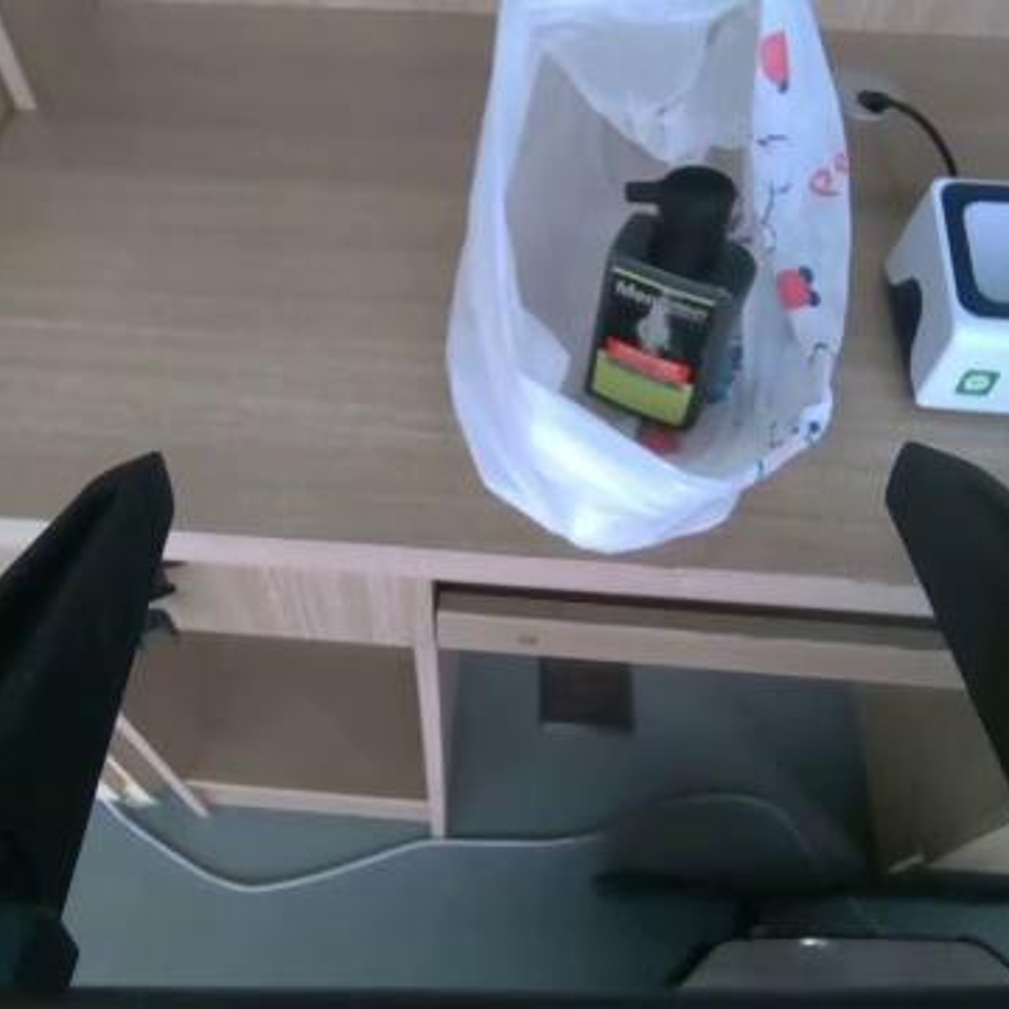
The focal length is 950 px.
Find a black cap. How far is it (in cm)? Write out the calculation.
Location: (693, 197)
Edge pixels: (675, 172), (705, 274)
Apparent size = sqrt((705 - 675)^2 + (274 - 172)^2) = 106 px
True size ≈ 4.4 cm
Depth = focal length * true size / apparent size = 950 * 4.4 / 106 = 39.4 cm
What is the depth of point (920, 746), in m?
0.97
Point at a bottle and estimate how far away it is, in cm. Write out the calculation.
Location: (679, 270)
Edge pixels: (606, 276), (739, 311)
Apparent size = sqrt((739 - 606)^2 + (311 - 276)^2) = 138 px
True size ≈ 6.0 cm
Depth = focal length * true size / apparent size = 950 * 6.0 / 138 = 41.3 cm
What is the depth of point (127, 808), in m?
1.08
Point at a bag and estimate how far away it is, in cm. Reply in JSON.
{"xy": [643, 85], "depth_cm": 56.2}
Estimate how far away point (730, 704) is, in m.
1.14
